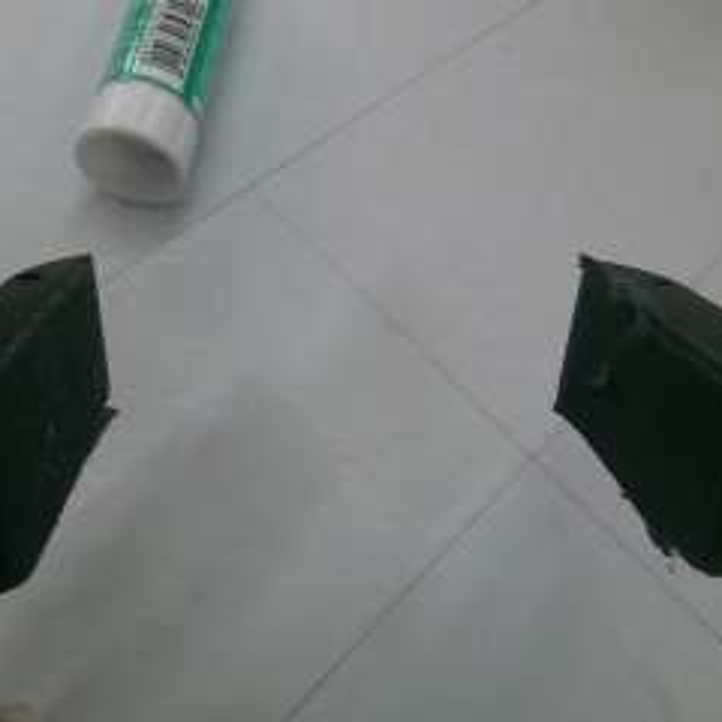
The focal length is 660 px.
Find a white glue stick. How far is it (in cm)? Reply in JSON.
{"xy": [139, 139], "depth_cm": 13.8}
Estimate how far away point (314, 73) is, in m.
0.181
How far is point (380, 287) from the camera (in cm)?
15.4
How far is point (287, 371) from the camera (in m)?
0.142
